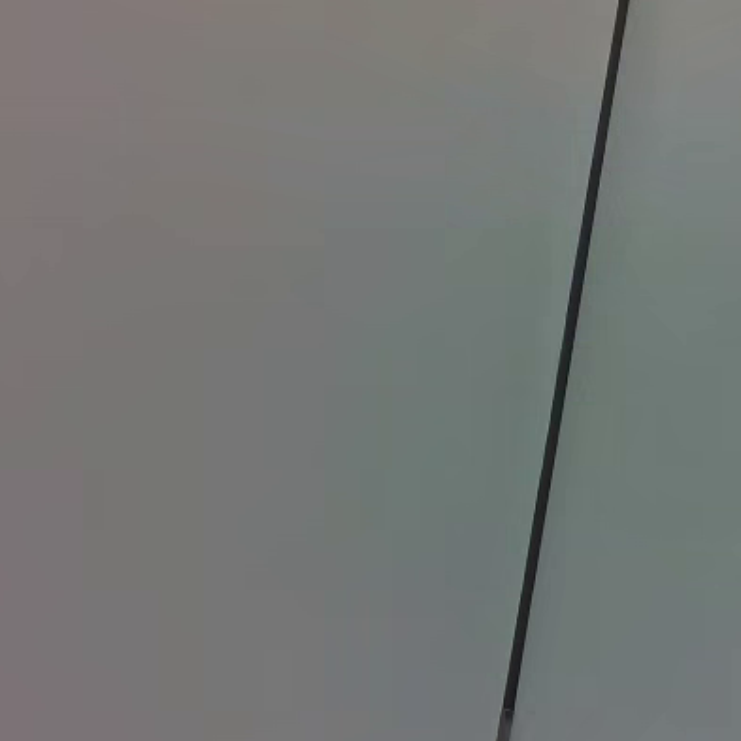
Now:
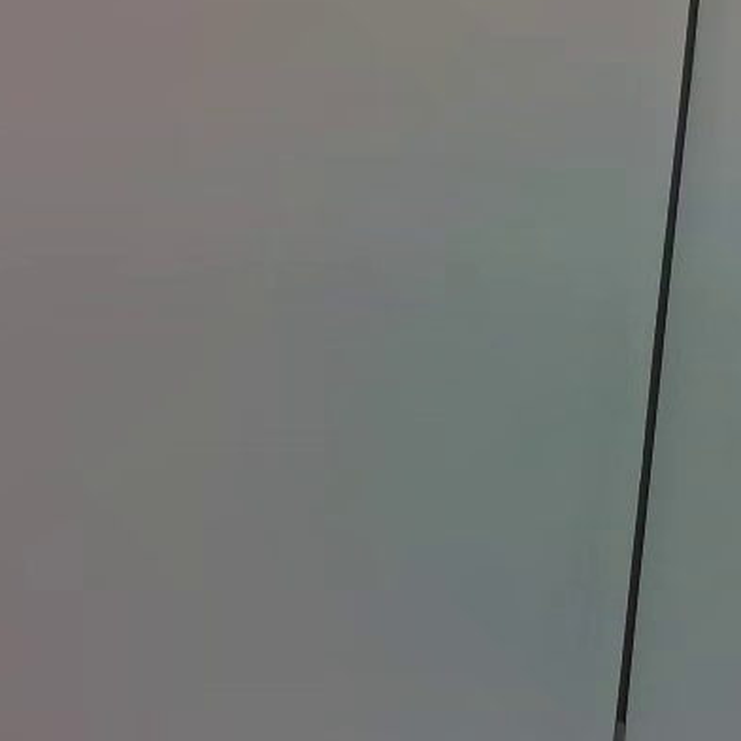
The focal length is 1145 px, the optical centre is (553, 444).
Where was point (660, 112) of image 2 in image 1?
[592, 25]
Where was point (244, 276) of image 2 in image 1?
[83, 176]
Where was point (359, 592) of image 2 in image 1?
[202, 560]
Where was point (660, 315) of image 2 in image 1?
[579, 258]
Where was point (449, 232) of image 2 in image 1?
[337, 144]
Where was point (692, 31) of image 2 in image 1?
out of view
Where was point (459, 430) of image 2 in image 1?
[335, 375]
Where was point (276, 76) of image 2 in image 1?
out of view
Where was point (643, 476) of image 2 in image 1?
[550, 441]
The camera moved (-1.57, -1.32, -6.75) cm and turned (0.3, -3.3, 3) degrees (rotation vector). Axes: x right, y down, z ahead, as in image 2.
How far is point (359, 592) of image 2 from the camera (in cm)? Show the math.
Same point in image 1: (202, 560)
Lens distortion: small
Corrected for the turn = (202, 560) rotated by (-0.3, 3.3, -3) degrees = (279, 580)
Disparity in x = 279 - 359 = -80 px
Pixels from centre = 279 - 553 = -274 px
Depth = (focal length * move right - pixels from centre * move ahead) / disparity = (1145 * (-1.57) - (-274) * (-6.75)) / (-80) = (-1797.65 - 1849.5) / (-80) = -3647.15 / (-80) = 45.6 cm
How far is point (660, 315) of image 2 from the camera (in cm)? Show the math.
Same point in image 1: (579, 258)
Lens distortion: small
Corrected for the turn = (579, 258) rotated by (-0.3, 3.3, -3) degrees = (635, 261)
Disparity in y = 261 - 315 = -54 px
Pixels from centre = 261 - 444 = -183 px
Depth = (focal length * move down - pixels from centre * move ahead) / disparity = (1145 * (-1.32) - (-183) * (-6.75)) / (-54) = (-1511.4 - 1235.25) / (-54) = -2746.65 / (-54) = 50.9 cm
